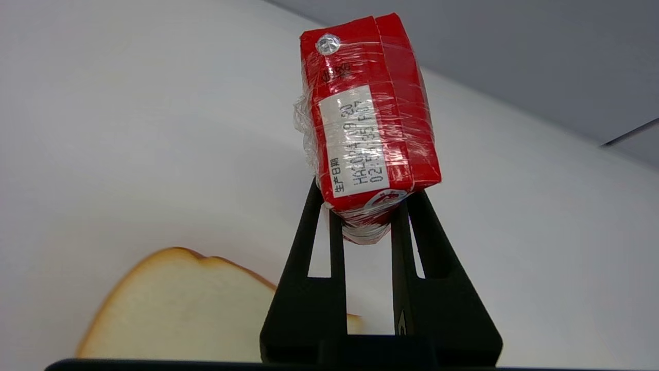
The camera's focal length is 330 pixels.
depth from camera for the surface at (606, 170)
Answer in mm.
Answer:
Approx. 257 mm.
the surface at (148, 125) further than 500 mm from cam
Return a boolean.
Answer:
False
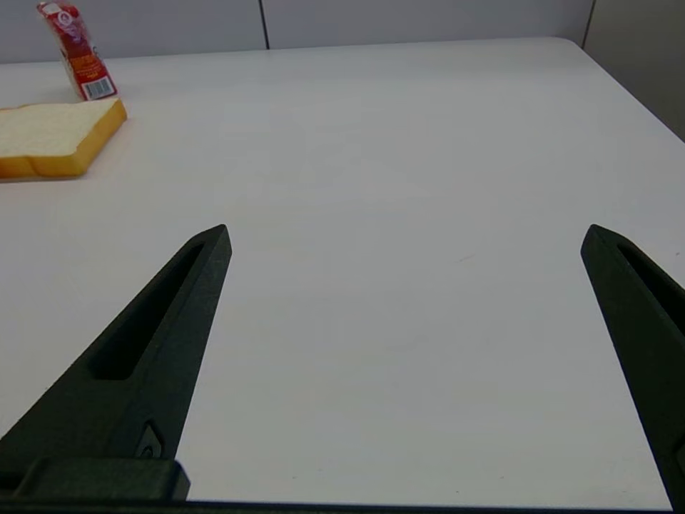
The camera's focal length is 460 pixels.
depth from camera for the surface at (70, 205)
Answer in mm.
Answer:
Approx. 348 mm.
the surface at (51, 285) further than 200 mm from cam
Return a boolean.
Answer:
True
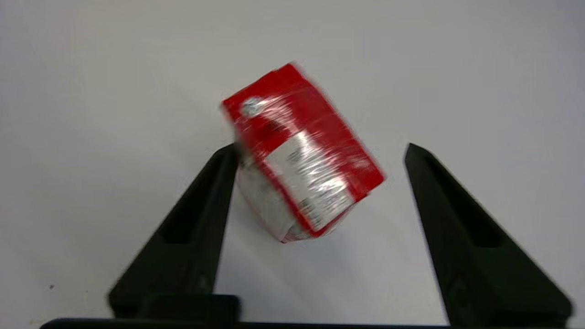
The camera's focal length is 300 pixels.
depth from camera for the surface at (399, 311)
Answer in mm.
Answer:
Approx. 169 mm.
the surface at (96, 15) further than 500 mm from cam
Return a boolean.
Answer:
False
